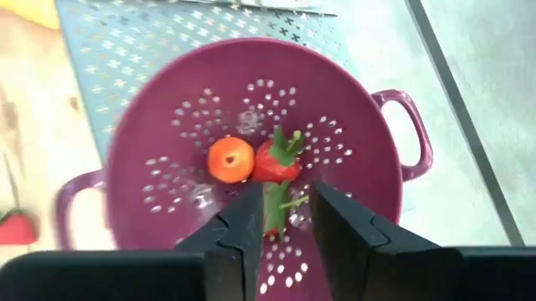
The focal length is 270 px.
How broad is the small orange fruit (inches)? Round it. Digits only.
1
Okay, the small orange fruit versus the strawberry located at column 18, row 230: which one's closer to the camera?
small orange fruit
